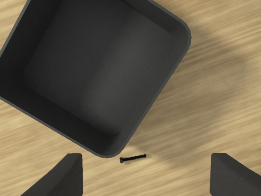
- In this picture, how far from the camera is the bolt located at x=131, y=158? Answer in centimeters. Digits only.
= 29.1
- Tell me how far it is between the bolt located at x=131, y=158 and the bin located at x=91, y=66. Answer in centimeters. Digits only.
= 12.5
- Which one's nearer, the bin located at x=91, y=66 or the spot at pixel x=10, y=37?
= spot at pixel x=10, y=37
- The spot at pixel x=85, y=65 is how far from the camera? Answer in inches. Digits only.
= 10.9
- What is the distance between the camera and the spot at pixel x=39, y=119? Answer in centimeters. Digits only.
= 21.8
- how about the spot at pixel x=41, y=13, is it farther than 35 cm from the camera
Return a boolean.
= False
